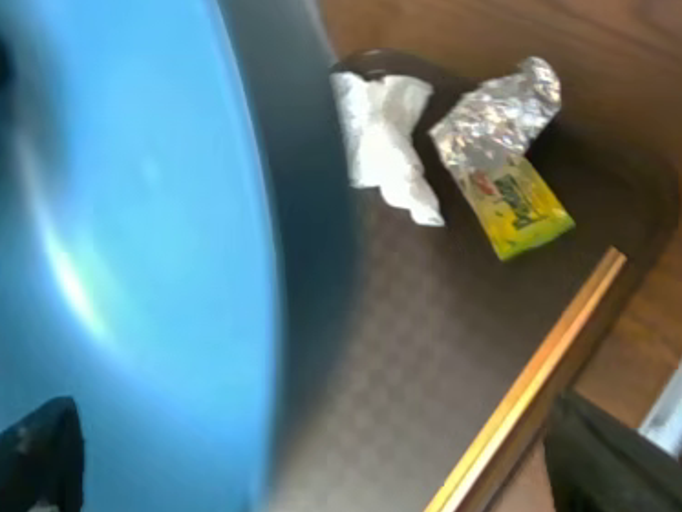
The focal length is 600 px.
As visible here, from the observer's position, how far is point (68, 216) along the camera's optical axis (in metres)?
0.206

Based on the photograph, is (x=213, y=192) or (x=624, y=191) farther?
(x=624, y=191)

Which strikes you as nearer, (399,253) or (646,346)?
(646,346)

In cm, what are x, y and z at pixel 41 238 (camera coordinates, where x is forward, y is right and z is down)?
(20.6, -10.6, -0.6)

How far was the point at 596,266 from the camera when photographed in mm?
398

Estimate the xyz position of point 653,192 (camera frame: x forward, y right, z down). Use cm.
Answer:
(40.1, 20.9, -4.3)

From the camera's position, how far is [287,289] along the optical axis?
3.37 inches

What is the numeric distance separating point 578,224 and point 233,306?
32.3 centimetres

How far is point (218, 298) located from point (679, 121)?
38.8 centimetres

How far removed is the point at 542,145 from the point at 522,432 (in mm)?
205

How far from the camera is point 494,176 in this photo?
0.433 meters

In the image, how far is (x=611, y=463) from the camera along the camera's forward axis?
0.075 metres

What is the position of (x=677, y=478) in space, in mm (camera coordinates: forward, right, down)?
(68, 37, 25)

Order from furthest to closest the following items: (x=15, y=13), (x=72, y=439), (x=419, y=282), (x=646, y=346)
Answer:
(x=419, y=282), (x=646, y=346), (x=15, y=13), (x=72, y=439)

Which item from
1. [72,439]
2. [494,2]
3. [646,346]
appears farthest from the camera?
[494,2]

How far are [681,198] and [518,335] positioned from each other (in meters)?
0.141

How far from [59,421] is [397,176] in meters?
0.398

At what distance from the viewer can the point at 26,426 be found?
0.258ft

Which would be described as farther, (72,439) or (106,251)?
(106,251)

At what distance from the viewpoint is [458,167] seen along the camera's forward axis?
0.445 metres

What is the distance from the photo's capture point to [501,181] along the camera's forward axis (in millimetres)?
432

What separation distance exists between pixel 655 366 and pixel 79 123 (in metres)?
0.348

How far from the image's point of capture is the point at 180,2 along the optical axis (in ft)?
0.471
